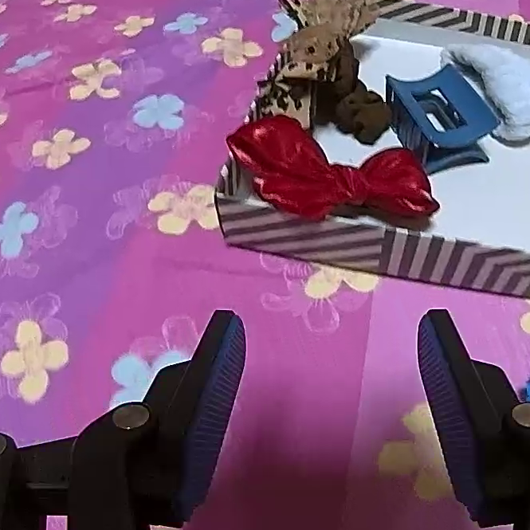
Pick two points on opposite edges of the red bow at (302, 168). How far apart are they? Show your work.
Real span ≈ 10.7 cm
Edge pixels: (229, 148), (439, 206)
Span in pixels = sqrt((439 - 229)^2 + (206 - 148)^2) = 218 px
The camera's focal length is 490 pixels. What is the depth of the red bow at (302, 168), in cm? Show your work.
Depth = focal length * real span / span in pixels = 490 * 10.7 / 218 = 24.1 cm
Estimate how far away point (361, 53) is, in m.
0.364
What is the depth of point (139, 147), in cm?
29.1
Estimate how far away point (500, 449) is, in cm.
7.2
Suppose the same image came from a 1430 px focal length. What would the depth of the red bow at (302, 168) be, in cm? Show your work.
Depth = focal length * real span / span in pixels = 1430 * 10.7 / 218 = 70.2 cm
